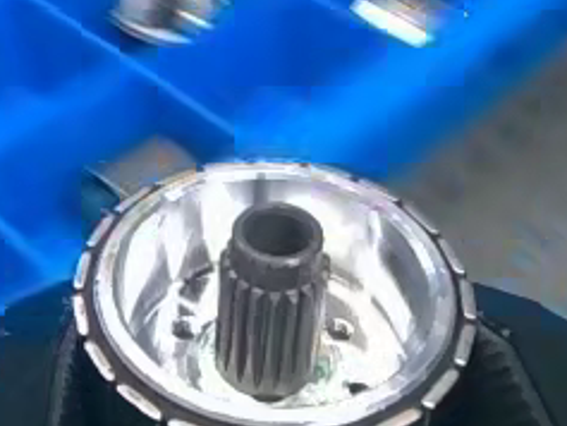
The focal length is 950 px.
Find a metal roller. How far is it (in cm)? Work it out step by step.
Position in the image: (271, 367)
Endpoints: (89, 368), (460, 368)
Span in the image = 460 - 89 = 371 px
Physical span: about 3.1 cm
Depth = focal length * physical span / span in the image = 950 * 3.1 / 371 = 7.9 cm
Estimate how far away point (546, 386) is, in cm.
7.2
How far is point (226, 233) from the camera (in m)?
0.094
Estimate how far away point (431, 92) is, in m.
0.218
